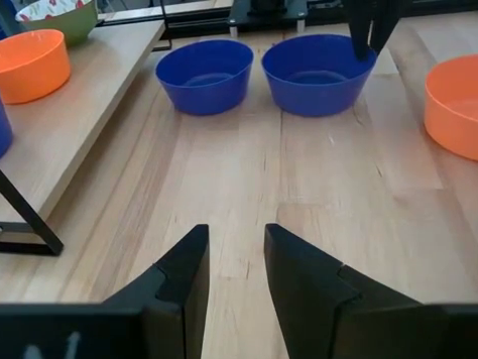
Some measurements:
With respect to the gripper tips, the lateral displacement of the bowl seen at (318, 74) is thirteen centimetres to the right.
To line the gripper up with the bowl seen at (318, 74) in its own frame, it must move five centimetres up.
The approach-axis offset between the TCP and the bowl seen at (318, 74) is thirty-five centimetres.
